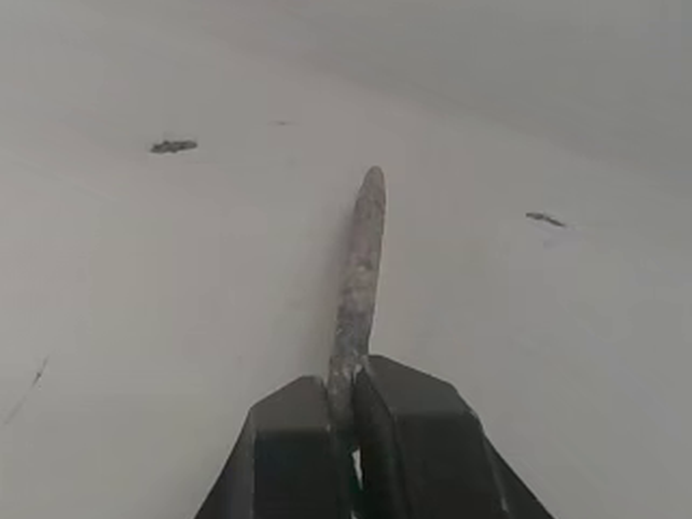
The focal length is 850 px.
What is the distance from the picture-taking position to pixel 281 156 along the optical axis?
15.5 centimetres

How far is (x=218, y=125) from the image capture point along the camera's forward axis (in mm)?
159

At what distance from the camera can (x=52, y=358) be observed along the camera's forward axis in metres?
0.126

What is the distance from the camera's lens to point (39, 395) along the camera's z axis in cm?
12.2

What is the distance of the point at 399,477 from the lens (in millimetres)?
70

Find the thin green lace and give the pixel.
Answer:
(358, 265)

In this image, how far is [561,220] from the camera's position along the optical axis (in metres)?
0.153

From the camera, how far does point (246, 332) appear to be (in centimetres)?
13.0
